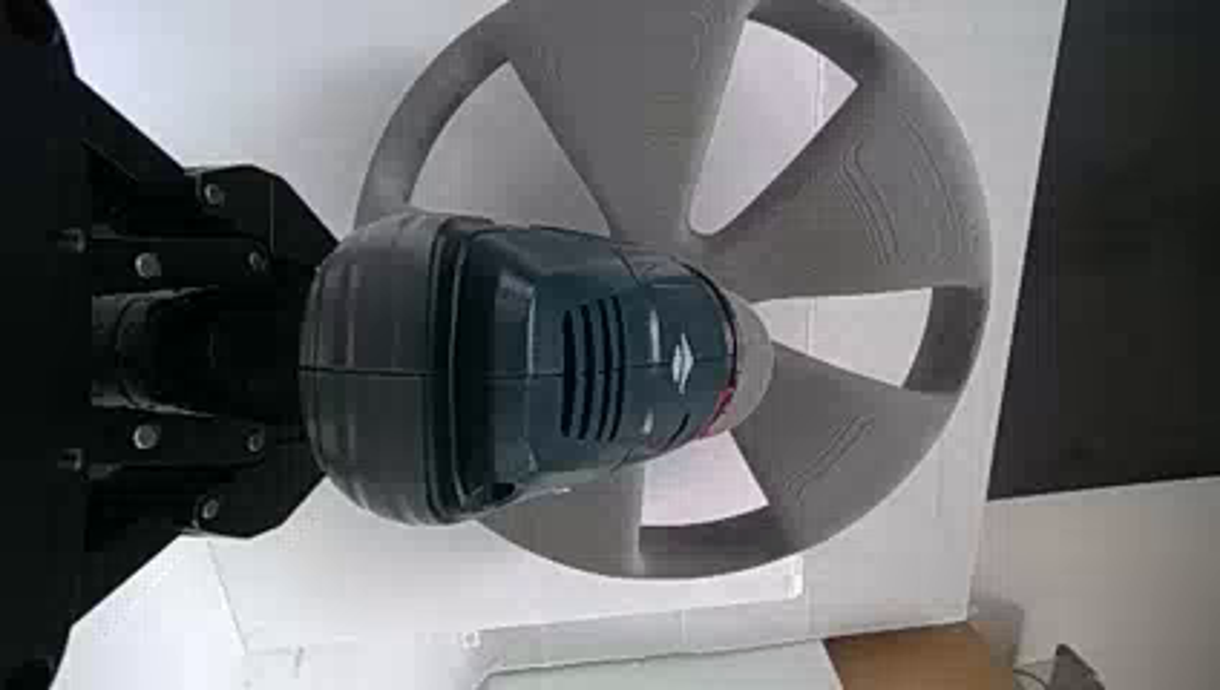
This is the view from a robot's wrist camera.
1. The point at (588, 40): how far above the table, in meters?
It's 0.10 m up.
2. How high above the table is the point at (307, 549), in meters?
Its height is 0.00 m.
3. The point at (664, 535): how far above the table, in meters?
It's 0.08 m up.
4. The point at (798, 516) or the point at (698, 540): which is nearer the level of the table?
The point at (698, 540) is lower.
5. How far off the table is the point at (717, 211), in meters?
It's 0.00 m up.
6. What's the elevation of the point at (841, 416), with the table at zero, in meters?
It's 0.11 m up.
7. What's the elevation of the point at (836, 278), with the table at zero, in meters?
Its height is 0.11 m.
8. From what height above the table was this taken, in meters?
The camera is at 0.36 m.
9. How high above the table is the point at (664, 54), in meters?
Its height is 0.10 m.
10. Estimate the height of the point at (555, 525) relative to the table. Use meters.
It's 0.07 m up.
